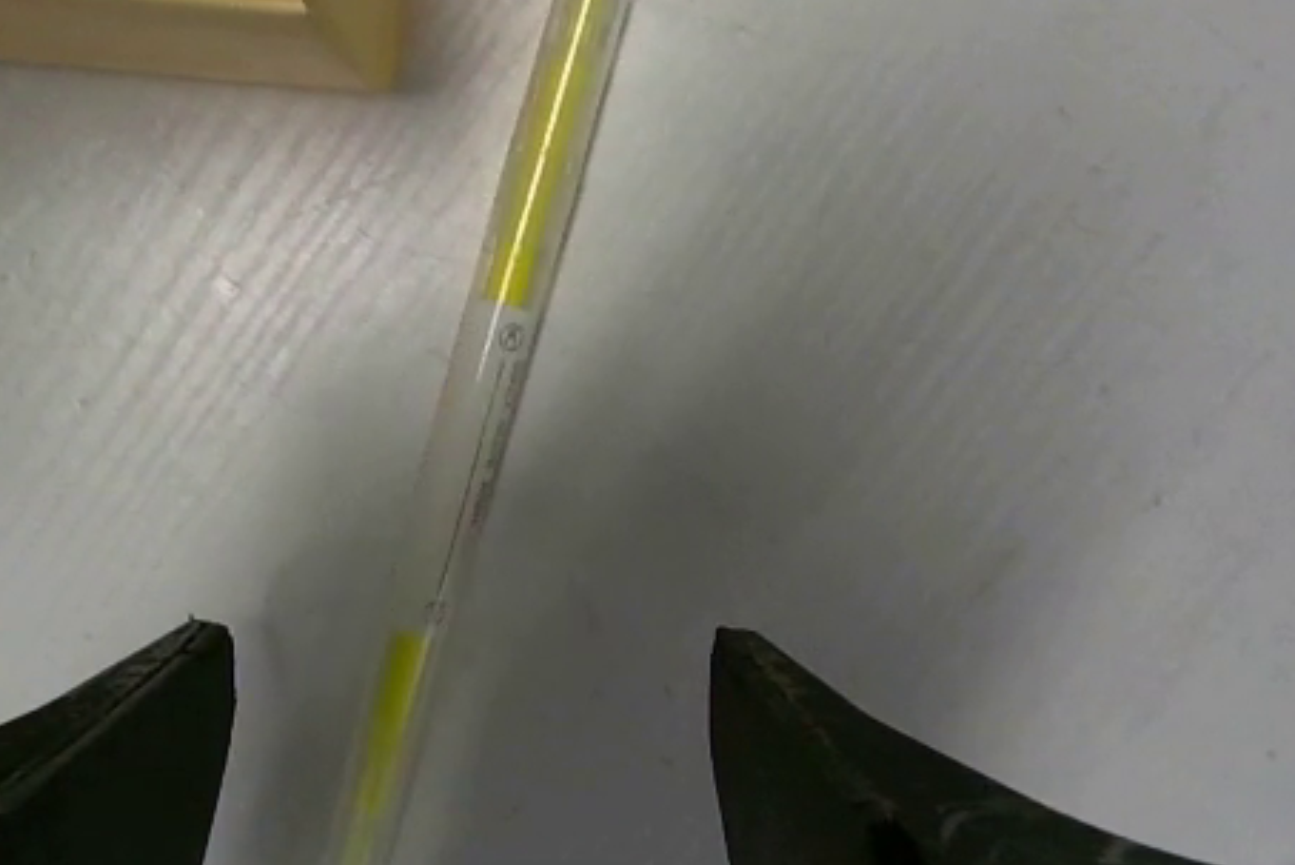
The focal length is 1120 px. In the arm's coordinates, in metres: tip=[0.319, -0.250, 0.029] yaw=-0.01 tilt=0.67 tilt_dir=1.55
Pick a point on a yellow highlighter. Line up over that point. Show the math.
Yellow highlighter: at (580, 38)
Where the gripper would land: (470, 610)
Offset right in the picture ≈ 0.015 m
Offset up in the picture ≈ 0.081 m
Picture right, in the arm's axes = (cos(yaw), sin(yaw)) = (cos(-0.01), sin(-0.01)) = (1.000, -0.010)
Picture up, in the arm's axes = (-sin(yaw), cos(yaw)) = (0.010, 1.000)
Move = offset right * picture right + offset up * picture up = 0.015 * (1.000, -0.010) + 0.081 * (0.010, 1.000) = (0.016, 0.081) m
New position = tip + move = (0.319, -0.250) + (0.016, 0.081) = (0.335, -0.169) m
Distance to move = sqrt(0.016^2 + 0.081^2) = 0.083 m
Lined up to begin with (within 0.02 m)? 0.083 >= 0.02, so no
